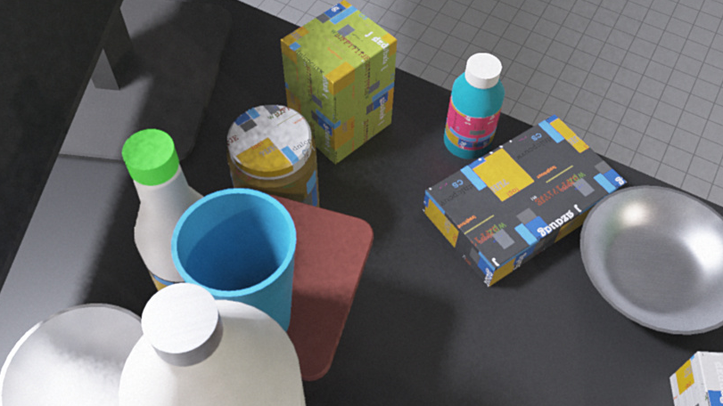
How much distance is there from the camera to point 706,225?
665 mm

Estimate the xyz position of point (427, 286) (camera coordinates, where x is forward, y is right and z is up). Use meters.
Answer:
(0.654, 0.058, -0.073)

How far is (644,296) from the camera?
0.65m

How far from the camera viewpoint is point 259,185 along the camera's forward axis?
0.58 m

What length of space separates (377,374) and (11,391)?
0.931 ft

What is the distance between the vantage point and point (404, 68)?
165.1 centimetres

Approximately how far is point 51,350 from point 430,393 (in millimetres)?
307

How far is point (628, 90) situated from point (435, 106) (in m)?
1.01

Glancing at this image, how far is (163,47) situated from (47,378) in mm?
363

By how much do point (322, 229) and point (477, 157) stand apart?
0.24m

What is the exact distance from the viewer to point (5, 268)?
554mm

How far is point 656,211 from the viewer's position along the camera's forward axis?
679 mm

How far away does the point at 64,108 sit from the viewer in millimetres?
618

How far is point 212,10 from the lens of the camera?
82.0 centimetres

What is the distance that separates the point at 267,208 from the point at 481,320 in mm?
270

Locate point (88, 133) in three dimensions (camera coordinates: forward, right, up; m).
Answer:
(0.726, -0.265, 0.067)

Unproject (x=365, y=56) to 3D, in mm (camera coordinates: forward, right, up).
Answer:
(640, 4, 126)

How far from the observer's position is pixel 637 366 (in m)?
0.62
